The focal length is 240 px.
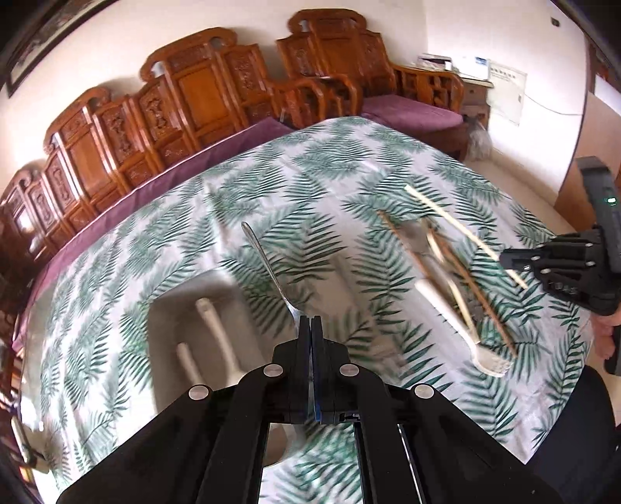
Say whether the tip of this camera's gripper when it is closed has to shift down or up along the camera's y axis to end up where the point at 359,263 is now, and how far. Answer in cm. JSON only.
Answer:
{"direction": "up", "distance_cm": 3.5}

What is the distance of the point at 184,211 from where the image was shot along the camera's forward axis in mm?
445

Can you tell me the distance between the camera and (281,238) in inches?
13.42

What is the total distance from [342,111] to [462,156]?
2.450 feet

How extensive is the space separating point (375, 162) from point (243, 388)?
18.35 inches

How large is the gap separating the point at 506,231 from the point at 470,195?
0.10 metres

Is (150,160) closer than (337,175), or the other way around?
(337,175)

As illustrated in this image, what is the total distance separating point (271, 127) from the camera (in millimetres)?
956

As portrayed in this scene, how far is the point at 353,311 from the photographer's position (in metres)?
0.25

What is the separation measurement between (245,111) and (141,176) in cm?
63.4

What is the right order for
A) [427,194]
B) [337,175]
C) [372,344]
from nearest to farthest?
1. [372,344]
2. [427,194]
3. [337,175]

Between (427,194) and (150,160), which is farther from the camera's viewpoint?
(150,160)

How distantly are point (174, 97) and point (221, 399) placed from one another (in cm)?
130.1

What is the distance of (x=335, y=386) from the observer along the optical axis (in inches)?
2.96

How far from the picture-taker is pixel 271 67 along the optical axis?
0.94 m

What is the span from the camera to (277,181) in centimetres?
44.4

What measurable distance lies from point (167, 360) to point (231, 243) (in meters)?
0.20

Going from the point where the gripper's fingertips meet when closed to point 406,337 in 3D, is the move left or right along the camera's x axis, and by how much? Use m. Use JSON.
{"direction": "right", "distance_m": 0.099}

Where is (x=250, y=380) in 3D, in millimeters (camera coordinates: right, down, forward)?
(-20, 39, 72)

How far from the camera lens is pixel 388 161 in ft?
1.42

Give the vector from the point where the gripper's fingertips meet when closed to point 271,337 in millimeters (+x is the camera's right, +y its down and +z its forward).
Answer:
(-42, 46, 119)

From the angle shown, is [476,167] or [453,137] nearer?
[453,137]

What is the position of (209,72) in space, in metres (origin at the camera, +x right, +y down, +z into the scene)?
(-0.492, -0.939, 0.811)

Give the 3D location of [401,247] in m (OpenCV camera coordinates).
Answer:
(0.119, -0.022, 0.296)

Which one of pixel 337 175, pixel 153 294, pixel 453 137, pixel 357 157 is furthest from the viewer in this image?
pixel 453 137

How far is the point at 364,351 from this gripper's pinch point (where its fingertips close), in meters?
0.12

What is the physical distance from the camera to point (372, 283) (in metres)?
0.27
